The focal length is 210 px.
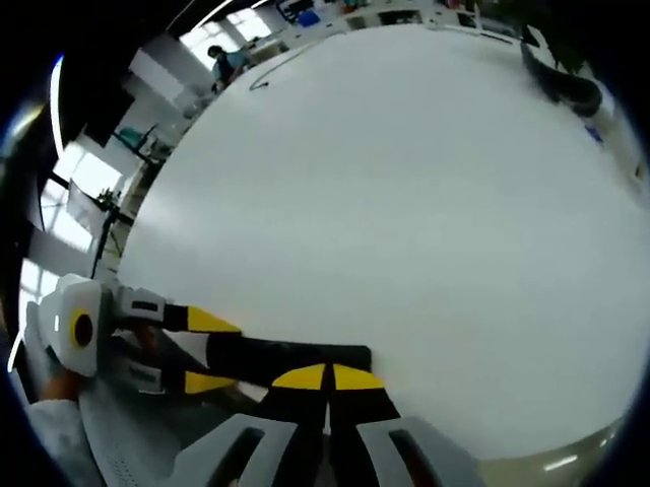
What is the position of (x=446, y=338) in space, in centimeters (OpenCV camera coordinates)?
(7.6, 4.9, 11.6)

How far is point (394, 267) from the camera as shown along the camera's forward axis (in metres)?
0.146

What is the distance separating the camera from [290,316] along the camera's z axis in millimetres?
166

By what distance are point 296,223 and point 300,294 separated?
6.7 centimetres

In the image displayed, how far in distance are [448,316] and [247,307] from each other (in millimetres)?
166

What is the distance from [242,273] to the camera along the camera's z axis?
0.668 ft

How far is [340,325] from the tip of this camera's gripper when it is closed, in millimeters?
22

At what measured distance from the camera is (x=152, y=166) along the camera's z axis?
128.6cm

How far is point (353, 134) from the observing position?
0.211 metres

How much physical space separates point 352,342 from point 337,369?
0.157 feet

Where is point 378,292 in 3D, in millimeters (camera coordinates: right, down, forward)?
(36, 22, 145)

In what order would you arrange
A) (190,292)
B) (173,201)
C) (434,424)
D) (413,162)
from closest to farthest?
(434,424)
(413,162)
(190,292)
(173,201)

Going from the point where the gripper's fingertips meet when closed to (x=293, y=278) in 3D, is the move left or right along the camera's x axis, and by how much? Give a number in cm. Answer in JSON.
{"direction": "left", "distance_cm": 3.9}

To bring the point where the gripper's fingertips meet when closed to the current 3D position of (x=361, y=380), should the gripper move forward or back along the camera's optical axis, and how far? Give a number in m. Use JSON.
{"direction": "back", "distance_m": 0.044}

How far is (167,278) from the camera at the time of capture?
0.273 meters

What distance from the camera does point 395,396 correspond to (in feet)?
0.375

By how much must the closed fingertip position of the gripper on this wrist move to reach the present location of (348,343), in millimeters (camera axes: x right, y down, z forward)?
(4, 1, 13)

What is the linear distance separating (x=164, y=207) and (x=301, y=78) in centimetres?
44.2

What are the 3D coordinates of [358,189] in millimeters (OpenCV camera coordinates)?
(28, -64, 181)

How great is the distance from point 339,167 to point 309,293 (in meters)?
0.126

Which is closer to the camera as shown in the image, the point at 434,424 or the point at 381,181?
the point at 434,424

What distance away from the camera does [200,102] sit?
1.804 m

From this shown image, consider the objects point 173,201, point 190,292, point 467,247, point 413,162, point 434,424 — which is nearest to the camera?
point 434,424

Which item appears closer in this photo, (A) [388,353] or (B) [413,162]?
(A) [388,353]

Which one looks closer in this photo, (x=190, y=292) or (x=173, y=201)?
(x=190, y=292)

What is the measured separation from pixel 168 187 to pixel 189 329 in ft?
1.735

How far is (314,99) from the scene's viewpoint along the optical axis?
0.280 metres
